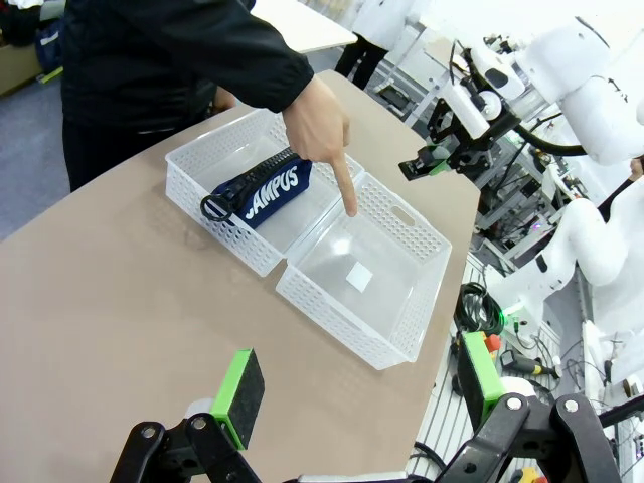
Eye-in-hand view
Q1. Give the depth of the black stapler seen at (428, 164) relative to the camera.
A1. That's 546 millimetres.

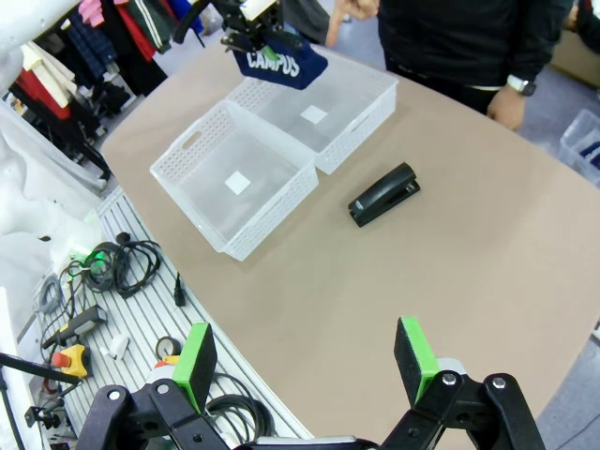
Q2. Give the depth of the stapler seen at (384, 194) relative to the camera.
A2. That's 497 millimetres.

